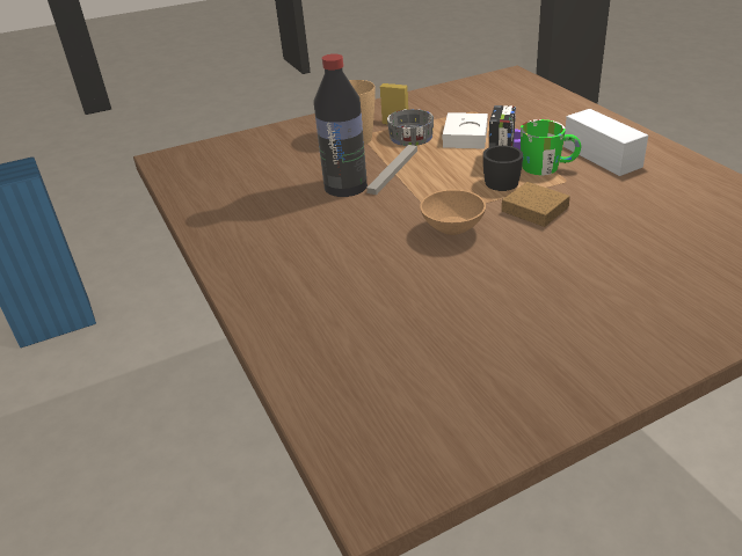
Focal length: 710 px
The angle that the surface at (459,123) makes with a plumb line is 85°.
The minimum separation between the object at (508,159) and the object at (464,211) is 8.0 cm.
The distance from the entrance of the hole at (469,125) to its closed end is 0.4 cm.
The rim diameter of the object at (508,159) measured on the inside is 5.3 cm.
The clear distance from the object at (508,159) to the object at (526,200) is 1.9 cm.
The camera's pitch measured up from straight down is 54°.
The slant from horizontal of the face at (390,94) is 90°.
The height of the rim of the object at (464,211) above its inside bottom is 3.2 cm.
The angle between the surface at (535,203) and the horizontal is 1°.
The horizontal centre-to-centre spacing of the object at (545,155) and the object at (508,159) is 8.5 cm.
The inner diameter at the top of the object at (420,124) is 8.0 cm.
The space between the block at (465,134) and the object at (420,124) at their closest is 2.0 cm.
